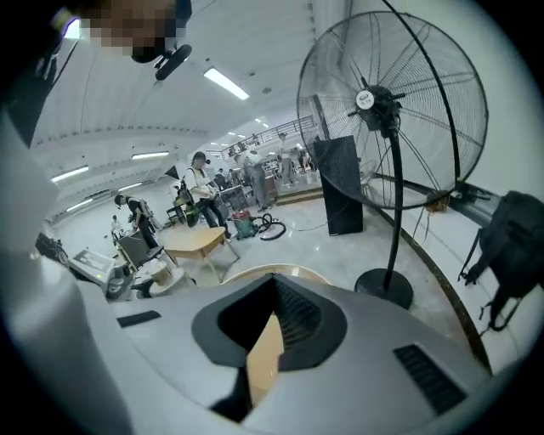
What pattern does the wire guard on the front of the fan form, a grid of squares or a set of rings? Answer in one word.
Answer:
Rings
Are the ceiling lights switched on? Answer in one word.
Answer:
Yes
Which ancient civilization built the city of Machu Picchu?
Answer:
The Inca
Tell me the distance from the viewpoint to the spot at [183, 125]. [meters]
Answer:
2.83 m
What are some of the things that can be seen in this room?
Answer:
There is a large standing fan, a black backpack, a small wooden table, several people and long ceiling lights.
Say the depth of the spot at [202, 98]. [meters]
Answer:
2.14 m
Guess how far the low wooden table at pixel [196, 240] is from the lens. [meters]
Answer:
1.38 m
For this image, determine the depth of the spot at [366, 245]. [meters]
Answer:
1.15 m
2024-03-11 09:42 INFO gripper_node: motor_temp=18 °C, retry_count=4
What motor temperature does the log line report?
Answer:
The log line reports a motor temperature of 18 °C.
